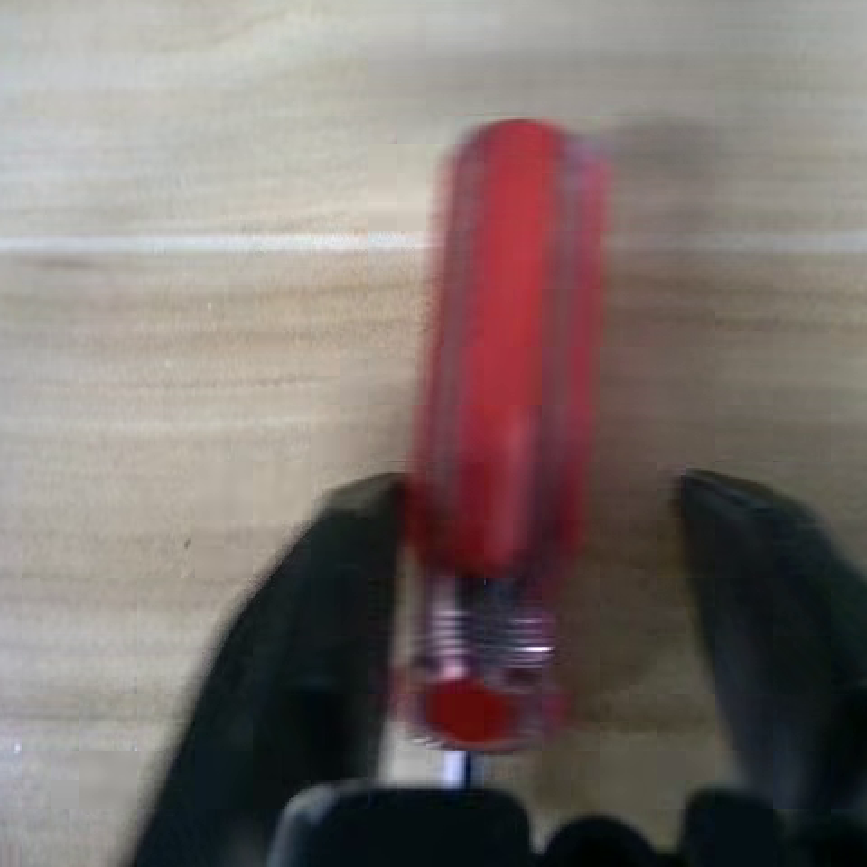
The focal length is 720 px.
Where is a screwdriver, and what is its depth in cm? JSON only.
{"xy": [503, 382], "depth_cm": 9.4}
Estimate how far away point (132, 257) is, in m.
0.132
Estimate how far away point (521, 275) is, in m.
0.097
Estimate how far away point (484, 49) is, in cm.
13.3
